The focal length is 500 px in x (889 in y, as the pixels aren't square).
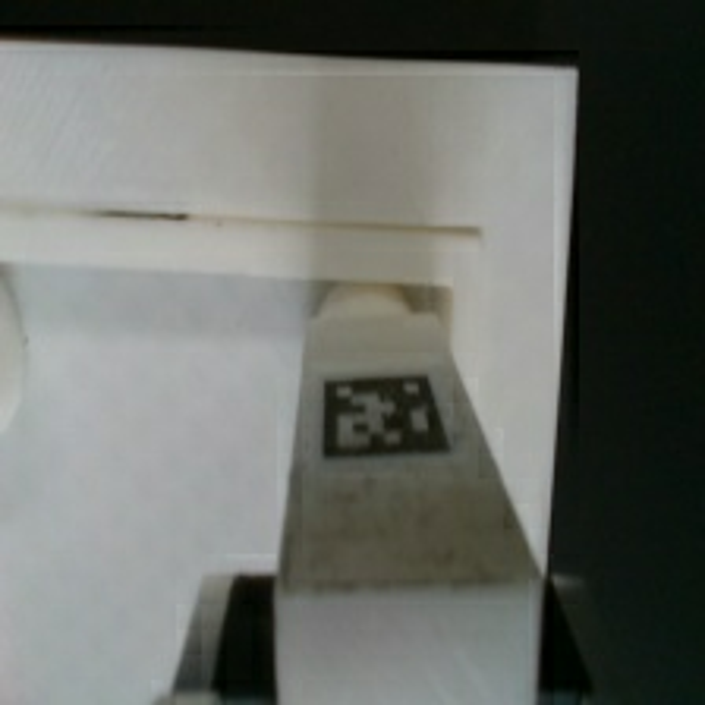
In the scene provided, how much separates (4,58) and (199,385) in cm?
6.4

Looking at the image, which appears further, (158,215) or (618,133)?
(618,133)

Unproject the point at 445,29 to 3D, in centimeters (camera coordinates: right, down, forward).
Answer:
(2.4, -4.8, 13.4)

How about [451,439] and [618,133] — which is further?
[618,133]

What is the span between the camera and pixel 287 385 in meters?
0.147

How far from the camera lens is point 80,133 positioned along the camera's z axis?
11.0 centimetres

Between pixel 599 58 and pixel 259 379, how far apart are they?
107mm

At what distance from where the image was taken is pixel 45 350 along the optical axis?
0.144 meters

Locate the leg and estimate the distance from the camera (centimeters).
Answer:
(391, 473), 7.2 centimeters

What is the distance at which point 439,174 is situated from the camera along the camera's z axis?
0.368 ft

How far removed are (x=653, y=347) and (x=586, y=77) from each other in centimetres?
5.0

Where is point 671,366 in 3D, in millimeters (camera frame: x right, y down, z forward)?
(94, 3, 149)

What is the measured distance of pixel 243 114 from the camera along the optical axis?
0.109 meters

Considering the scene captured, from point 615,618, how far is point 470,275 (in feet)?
0.307

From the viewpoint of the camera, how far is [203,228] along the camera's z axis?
11.3 centimetres

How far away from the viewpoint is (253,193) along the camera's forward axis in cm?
11.2

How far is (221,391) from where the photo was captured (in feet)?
0.481

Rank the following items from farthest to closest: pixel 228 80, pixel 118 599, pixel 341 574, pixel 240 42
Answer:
pixel 118 599 → pixel 240 42 → pixel 228 80 → pixel 341 574
